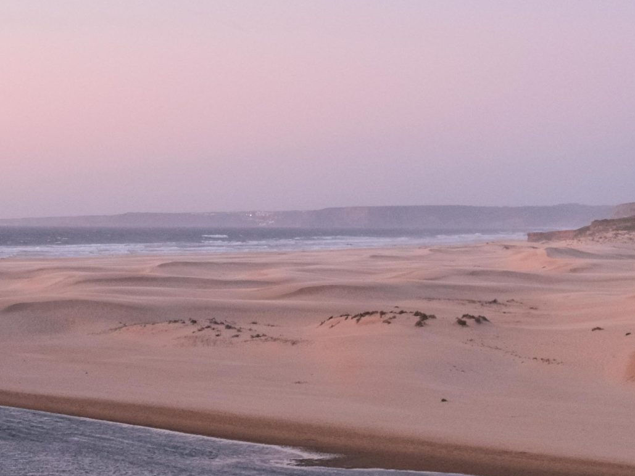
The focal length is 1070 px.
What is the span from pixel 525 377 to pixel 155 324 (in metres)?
15.9

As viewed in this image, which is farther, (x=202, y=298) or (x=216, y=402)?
(x=202, y=298)

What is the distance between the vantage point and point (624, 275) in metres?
67.6

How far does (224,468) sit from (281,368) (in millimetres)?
13583

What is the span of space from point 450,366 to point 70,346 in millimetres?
13885

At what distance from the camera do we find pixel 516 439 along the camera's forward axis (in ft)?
80.7

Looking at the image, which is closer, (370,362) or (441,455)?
(441,455)

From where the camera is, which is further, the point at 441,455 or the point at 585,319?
the point at 585,319

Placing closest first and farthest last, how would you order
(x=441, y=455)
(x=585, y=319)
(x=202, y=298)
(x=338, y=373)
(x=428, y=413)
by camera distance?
(x=441, y=455)
(x=428, y=413)
(x=338, y=373)
(x=585, y=319)
(x=202, y=298)

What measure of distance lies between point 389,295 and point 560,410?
2637 cm

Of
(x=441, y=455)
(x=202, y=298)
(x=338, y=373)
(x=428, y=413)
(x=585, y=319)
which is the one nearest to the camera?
(x=441, y=455)

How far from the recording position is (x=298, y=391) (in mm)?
30340

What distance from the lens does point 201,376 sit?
1283 inches

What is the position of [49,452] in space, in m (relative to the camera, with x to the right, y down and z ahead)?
(-5.43, 4.38, 21.09)

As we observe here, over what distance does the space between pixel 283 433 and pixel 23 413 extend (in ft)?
21.6

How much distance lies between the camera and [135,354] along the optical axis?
120ft

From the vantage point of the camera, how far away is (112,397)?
2849 centimetres

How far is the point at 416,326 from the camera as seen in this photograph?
39297 millimetres

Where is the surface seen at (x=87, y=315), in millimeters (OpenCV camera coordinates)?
(-9799, 3336, 44691)

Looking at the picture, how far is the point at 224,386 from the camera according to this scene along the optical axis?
30.8 meters

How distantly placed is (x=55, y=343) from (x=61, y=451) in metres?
18.2

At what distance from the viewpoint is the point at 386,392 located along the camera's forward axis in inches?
1186

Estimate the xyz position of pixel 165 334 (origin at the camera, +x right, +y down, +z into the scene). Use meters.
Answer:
(-5.85, 3.72, 40.56)
